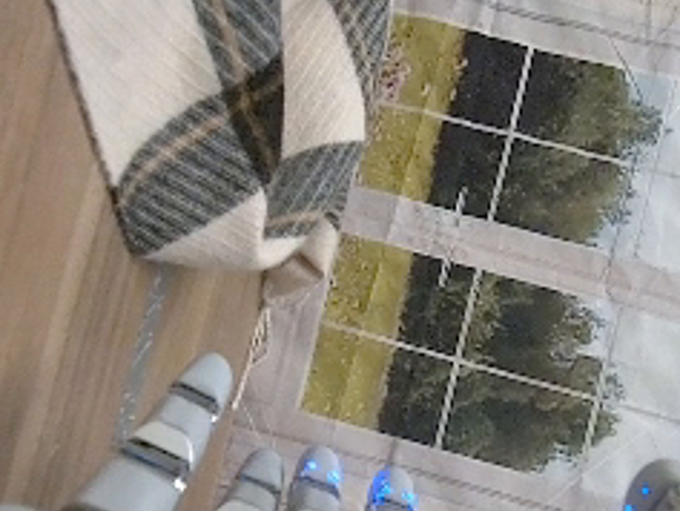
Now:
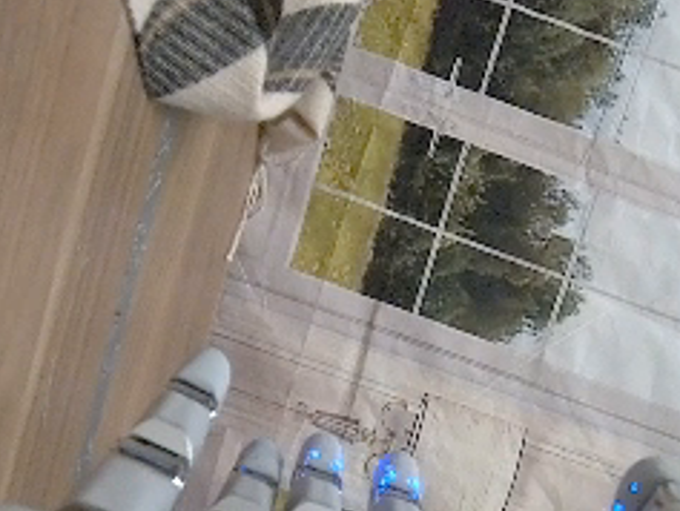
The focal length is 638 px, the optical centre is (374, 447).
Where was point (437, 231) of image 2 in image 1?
[454, 360]
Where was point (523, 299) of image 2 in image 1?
[553, 424]
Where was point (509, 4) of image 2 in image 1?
[510, 134]
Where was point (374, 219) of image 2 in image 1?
[386, 353]
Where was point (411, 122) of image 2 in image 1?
[420, 253]
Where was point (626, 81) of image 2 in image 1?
[639, 197]
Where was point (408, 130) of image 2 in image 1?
[417, 262]
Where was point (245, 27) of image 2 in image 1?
[241, 172]
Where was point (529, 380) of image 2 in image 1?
[568, 510]
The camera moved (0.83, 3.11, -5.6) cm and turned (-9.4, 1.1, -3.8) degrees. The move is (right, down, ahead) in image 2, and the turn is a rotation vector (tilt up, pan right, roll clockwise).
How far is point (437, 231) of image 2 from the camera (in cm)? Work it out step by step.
Same point in image 1: (454, 360)
Lens distortion: small, but non-square pixels can throw off triangulation
Depth by eye ≈ 60.9 cm
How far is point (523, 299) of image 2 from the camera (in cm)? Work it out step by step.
Same point in image 1: (553, 424)
Lens distortion: small, but non-square pixels can throw off triangulation
Depth by eye ≈ 61.9 cm
